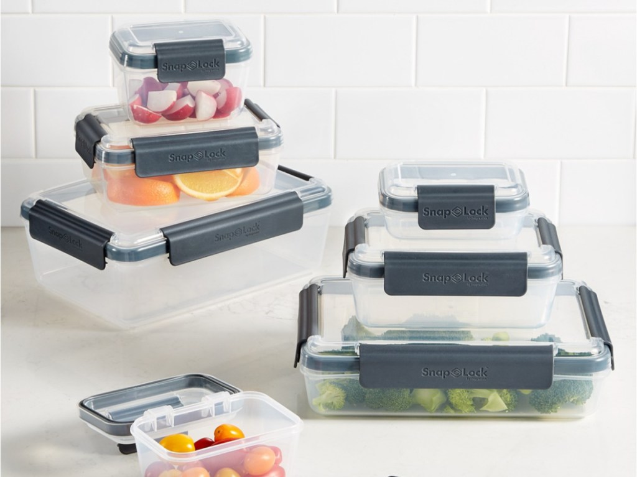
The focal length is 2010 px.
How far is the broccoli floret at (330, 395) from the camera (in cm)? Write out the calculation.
Opposite edges: (311, 399), (345, 398)
Physical size ≈ 2.7 cm
Apparent size = √((345 − 311)² + (399 − 398)²) = 34 px
Distance = focal length × physical size ÷ apparent size = 2010 × 2.7 ÷ 34 = 159.6 cm
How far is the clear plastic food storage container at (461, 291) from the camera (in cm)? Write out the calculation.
Opposite edges: (345, 265), (562, 271)
Physical size ≈ 17.6 cm
Apparent size = √((562 − 345)² + (271 − 265)²) = 217 px
Distance = focal length × physical size ÷ apparent size = 2010 × 17.6 ÷ 217 = 163.0 cm
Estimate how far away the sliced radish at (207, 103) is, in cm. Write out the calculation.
Opposite edges: (203, 91), (203, 120)
Physical size ≈ 2.6 cm
Apparent size = 120 − 91 = 29 px
Distance = focal length × physical size ÷ apparent size = 2010 × 2.6 ÷ 29 = 180.2 cm
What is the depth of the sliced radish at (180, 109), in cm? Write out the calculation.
Opposite edges: (167, 119), (190, 95)
Physical size ≈ 3.0 cm
Apparent size = √((190 − 167)² + (119 − 95)²) = 33 px
Distance = focal length × physical size ÷ apparent size = 2010 × 3.0 ÷ 33 = 182.7 cm
